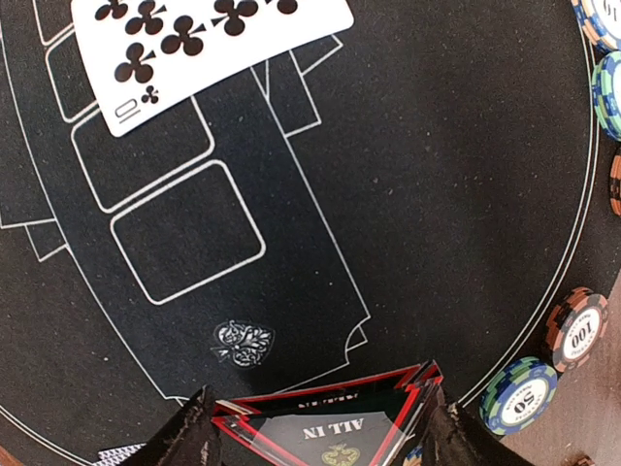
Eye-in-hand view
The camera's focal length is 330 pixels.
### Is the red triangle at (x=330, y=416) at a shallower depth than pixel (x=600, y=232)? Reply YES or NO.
YES

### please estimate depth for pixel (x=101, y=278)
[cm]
9.9 cm

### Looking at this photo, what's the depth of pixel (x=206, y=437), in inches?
3.0 in

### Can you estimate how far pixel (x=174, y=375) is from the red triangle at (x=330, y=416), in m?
0.062 m

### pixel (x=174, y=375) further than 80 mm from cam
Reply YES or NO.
YES

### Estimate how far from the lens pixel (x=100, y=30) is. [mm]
80 mm

